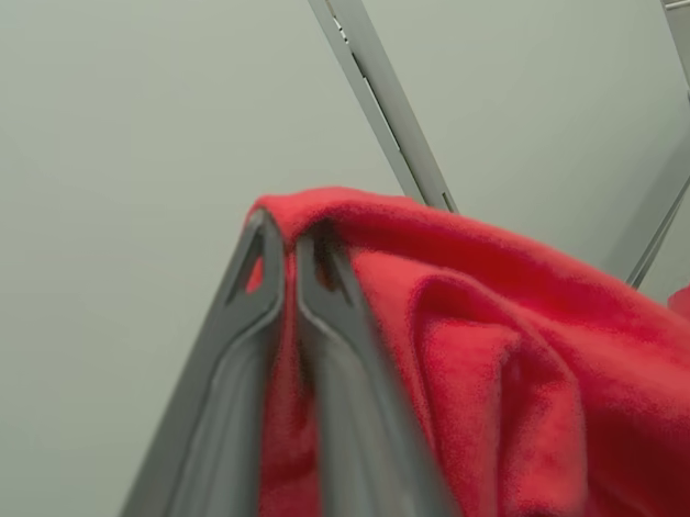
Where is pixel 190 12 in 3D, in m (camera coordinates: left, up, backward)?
(0.164, 0.265, -0.534)

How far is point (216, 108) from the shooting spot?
0.561m

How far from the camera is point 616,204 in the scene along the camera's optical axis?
3.697 ft

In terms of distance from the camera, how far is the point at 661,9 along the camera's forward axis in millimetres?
1305

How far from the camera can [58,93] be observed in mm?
445

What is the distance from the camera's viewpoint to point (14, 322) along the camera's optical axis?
16.98 inches

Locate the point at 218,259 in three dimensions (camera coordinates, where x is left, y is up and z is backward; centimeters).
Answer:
(13.5, -0.1, -56.4)

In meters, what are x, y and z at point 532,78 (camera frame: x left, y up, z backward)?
(-0.326, 0.316, -0.951)

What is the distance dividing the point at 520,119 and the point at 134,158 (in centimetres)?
67.1

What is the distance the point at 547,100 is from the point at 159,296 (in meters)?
0.781

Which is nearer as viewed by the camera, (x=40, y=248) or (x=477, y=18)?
(x=40, y=248)

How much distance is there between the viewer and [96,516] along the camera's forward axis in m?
0.483

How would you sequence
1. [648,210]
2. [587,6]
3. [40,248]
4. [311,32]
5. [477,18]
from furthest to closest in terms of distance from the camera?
[648,210] → [587,6] → [477,18] → [311,32] → [40,248]

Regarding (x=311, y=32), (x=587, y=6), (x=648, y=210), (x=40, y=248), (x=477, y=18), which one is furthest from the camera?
(x=648, y=210)

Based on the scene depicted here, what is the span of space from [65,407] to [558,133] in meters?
0.901

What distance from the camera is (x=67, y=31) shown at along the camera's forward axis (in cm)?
44.7

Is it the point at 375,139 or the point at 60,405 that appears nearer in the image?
the point at 60,405

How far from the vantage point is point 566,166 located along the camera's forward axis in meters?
1.013

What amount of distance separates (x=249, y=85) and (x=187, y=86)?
8.0 centimetres

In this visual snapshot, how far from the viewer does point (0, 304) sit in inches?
16.66

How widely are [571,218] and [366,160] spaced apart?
0.489 meters

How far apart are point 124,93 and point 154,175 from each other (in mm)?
85
